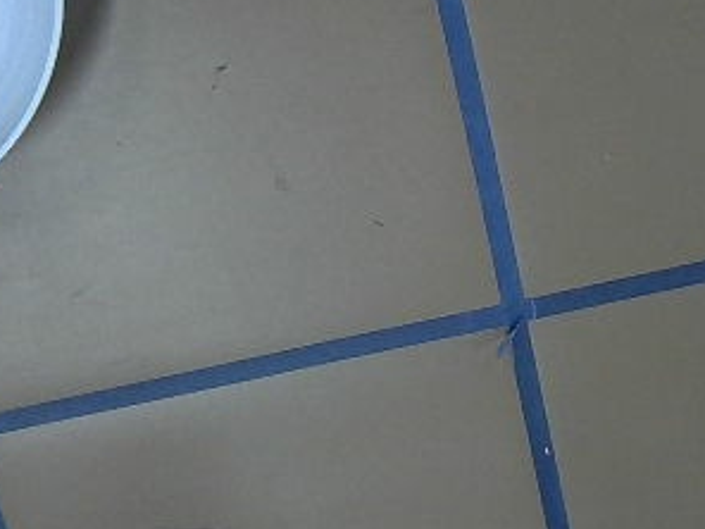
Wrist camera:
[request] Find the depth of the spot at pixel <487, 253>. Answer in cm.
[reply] It's roughly 46.0 centimeters from the lens.
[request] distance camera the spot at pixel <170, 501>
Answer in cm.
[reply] Roughly 51.2 centimeters from the viewpoint.
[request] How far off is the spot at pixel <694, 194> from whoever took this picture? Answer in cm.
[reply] About 44.6 centimeters.
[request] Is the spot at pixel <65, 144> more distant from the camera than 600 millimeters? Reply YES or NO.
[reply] NO
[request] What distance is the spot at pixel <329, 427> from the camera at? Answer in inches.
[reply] 19.5 inches from the camera.
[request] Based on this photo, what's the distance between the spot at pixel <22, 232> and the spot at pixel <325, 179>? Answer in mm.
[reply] Roughly 125 millimeters.
